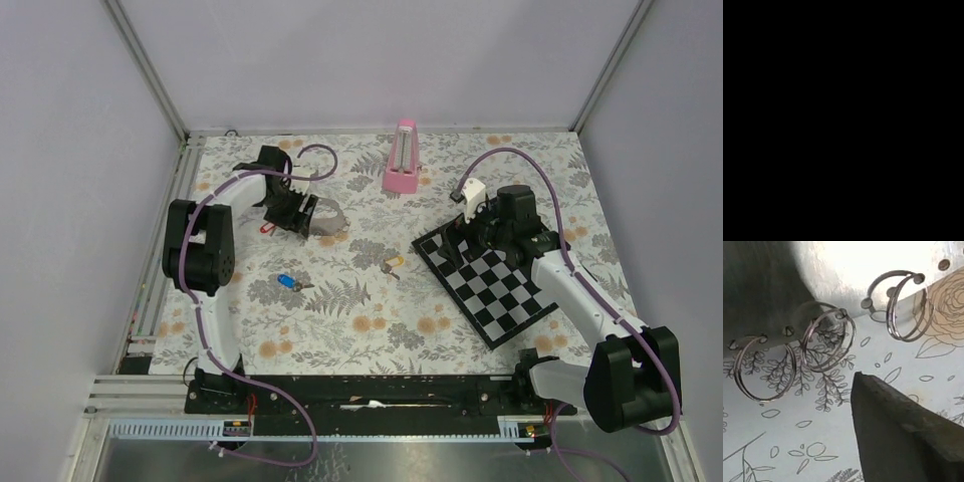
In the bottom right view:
What is the depth value of the spot at pixel (x=763, y=332)? Roughly is fine. Spell it out.
Six inches.
How far does the spot at pixel (x=839, y=476) lie from the point of view of this shot? Roughly is fine. Spell it out.
Eight inches.
Along the viewing direction, how far away is the spot at pixel (x=950, y=317)? Roughly is fine. Spell it out.
Seven inches.
Quick check: how far is the spot at pixel (x=839, y=476) from the spot at pixel (x=763, y=332)? Roughly is fine. Spell it out.
Three inches.
From where this photo was taken, how far away is the spot at pixel (x=879, y=325)? Roughly is fine. Spell it out.
Six inches.
How far is the spot at pixel (x=950, y=317) away from the spot at pixel (x=879, y=325)? Roughly is fine. Spell it out.
One inch.
How far does the camera sit from the spot at pixel (x=740, y=402)? Roughly is fine. Spell it out.
Six inches.
